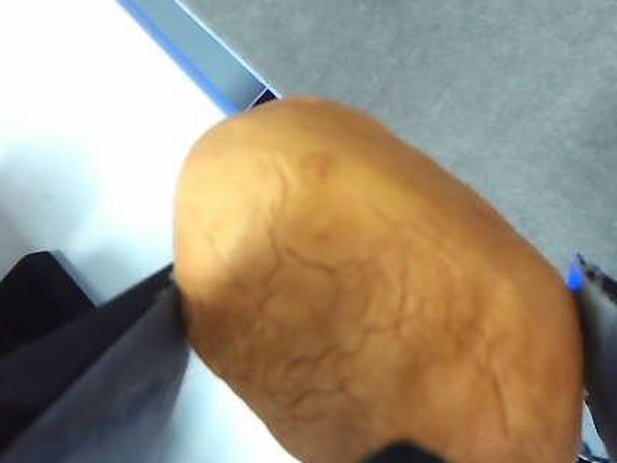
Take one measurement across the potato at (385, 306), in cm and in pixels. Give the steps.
True size: about 5.0 cm
Edge pixels: (269, 428), (485, 202)
Size in the image = sqrt((485 - 269)^2 + (428 - 202)^2) = 313 px
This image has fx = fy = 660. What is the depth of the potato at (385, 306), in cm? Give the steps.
Depth = focal length * true size / size in the image = 660 * 5.0 / 313 = 10.5 cm
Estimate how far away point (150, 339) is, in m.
0.103
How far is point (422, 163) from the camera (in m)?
0.116
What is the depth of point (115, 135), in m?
0.370
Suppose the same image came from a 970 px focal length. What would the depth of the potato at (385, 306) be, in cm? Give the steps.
Depth = focal length * true size / size in the image = 970 * 5.0 / 313 = 15.5 cm
